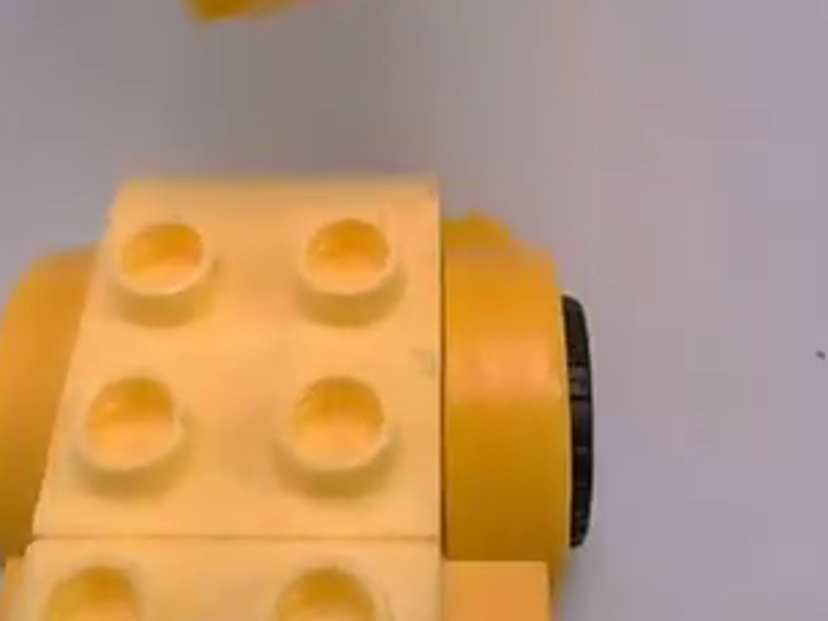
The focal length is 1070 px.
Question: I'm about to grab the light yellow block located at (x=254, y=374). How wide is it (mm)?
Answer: approx. 32 millimetres

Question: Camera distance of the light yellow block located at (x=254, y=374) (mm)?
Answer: approx. 91 millimetres

